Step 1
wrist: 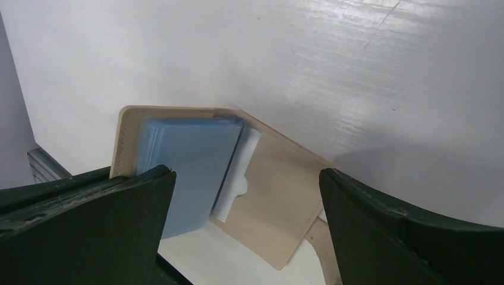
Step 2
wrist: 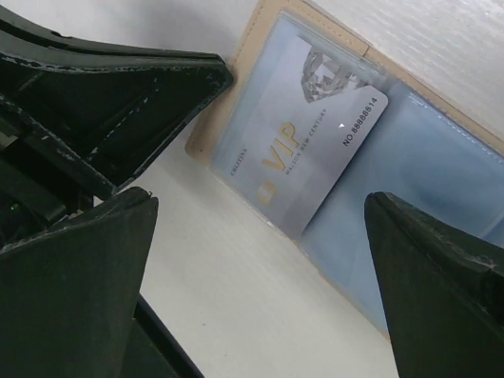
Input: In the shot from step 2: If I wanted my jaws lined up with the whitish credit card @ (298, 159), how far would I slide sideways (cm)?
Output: right: 1.9
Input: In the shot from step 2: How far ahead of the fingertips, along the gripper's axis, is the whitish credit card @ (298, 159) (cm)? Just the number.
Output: 4.8
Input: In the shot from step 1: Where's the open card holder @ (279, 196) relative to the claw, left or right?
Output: right
